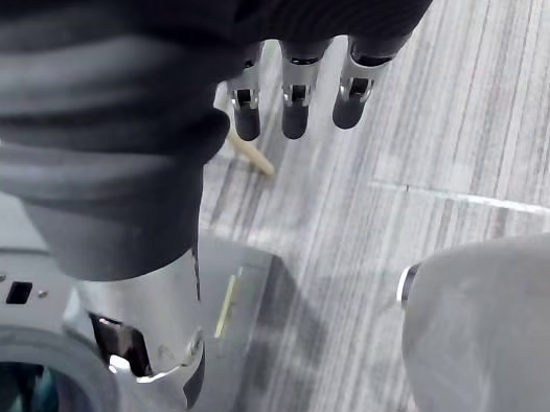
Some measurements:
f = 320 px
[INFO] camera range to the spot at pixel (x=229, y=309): 19.6in
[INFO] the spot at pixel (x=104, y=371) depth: 12.3in
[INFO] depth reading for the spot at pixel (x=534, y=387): 5.0in
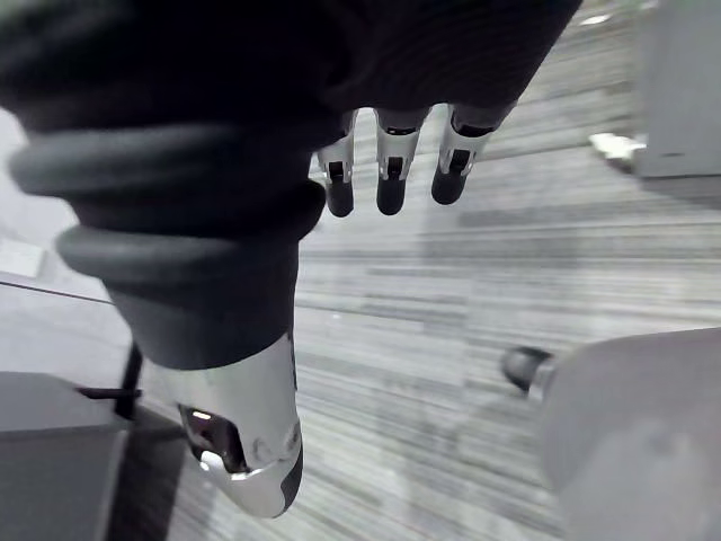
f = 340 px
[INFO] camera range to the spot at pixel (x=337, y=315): 30.6in
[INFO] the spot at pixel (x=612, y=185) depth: 21.7in
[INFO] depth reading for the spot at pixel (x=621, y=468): 7.6in
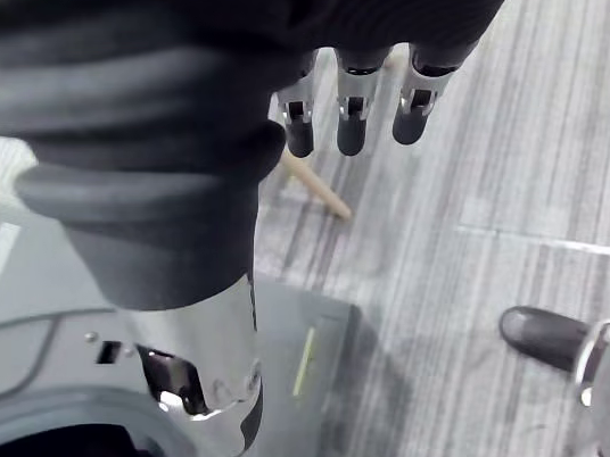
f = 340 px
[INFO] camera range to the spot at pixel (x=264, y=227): 32.3in
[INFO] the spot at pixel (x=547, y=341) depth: 18.5in
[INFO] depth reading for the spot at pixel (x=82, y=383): 9.6in
